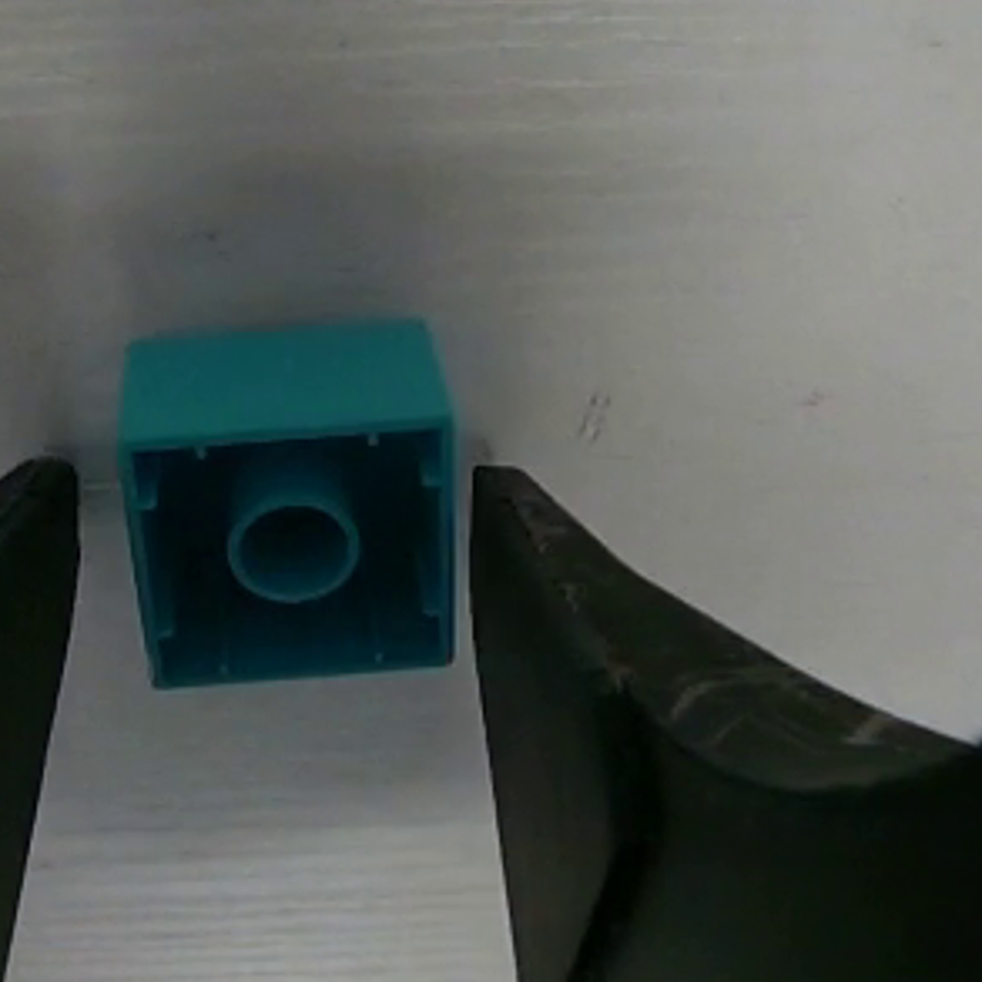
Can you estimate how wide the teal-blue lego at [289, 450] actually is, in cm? approximately 3.1 cm
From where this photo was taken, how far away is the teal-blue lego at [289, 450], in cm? approximately 12.8 cm
